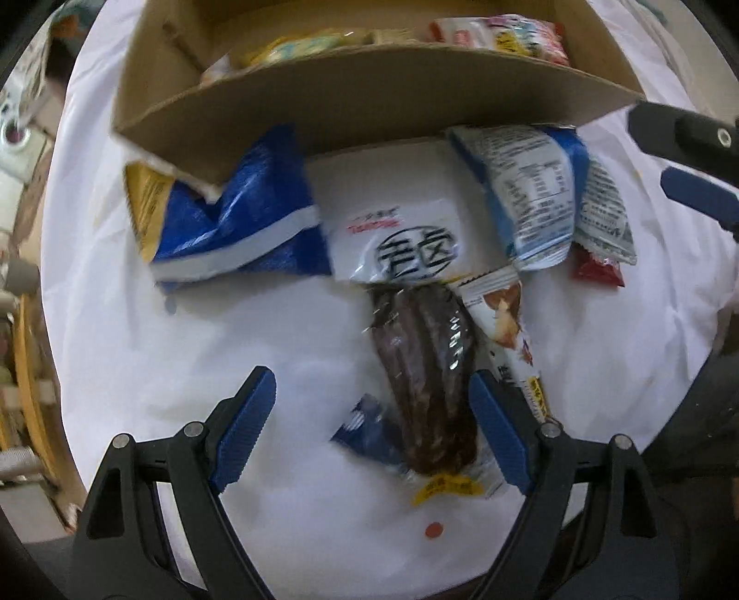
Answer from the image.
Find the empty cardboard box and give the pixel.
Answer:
Can't see any empty cardboard box
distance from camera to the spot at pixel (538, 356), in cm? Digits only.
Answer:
12.5
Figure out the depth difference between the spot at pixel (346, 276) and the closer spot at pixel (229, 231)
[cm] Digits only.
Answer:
3.3
